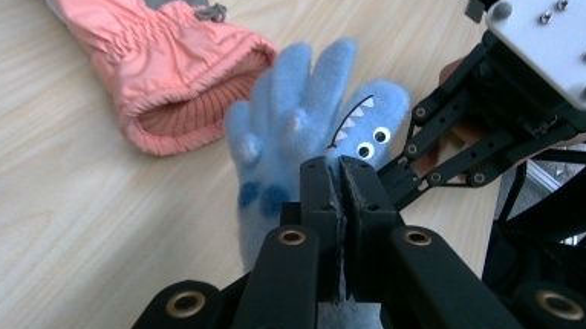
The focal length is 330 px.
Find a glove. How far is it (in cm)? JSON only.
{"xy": [179, 61], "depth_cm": 16.2}
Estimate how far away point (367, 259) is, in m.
0.078
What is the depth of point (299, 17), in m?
0.282
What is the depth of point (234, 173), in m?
0.199
